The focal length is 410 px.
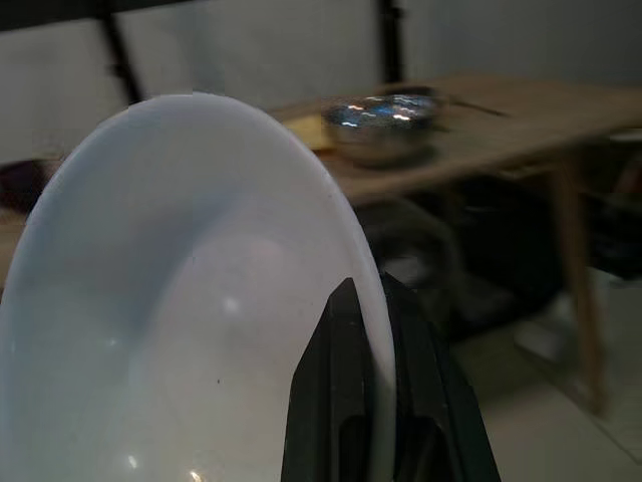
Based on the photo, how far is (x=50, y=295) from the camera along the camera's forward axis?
141 millimetres

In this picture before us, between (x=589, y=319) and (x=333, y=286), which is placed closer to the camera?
(x=333, y=286)

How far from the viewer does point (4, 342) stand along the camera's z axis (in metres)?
0.136

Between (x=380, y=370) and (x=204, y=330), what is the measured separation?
7.9 cm

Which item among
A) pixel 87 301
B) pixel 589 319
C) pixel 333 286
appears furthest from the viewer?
pixel 589 319

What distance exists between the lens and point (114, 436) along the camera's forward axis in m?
0.136

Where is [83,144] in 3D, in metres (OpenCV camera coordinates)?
(-0.073, -0.027, 0.123)

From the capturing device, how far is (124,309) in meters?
0.147

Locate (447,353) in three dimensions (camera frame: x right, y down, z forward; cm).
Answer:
(2.3, 2.2, 7.5)

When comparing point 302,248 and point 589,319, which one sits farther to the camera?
point 589,319

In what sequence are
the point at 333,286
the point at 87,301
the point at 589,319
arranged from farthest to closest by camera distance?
the point at 589,319, the point at 87,301, the point at 333,286

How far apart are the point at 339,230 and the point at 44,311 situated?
0.386 feet

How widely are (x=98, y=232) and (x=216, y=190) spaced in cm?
4.7

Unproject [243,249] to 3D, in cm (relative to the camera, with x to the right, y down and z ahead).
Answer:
(-2.5, 0.5, 12.9)

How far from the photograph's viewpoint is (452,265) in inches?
36.17

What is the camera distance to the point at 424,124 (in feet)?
1.756

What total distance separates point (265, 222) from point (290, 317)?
0.029 meters

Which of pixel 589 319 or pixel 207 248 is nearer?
pixel 207 248

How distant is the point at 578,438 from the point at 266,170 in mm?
1052

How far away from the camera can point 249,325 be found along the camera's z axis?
12.5 cm

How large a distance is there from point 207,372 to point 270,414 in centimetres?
2.7

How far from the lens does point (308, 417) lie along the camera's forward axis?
0.066 m

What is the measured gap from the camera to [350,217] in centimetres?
8.3
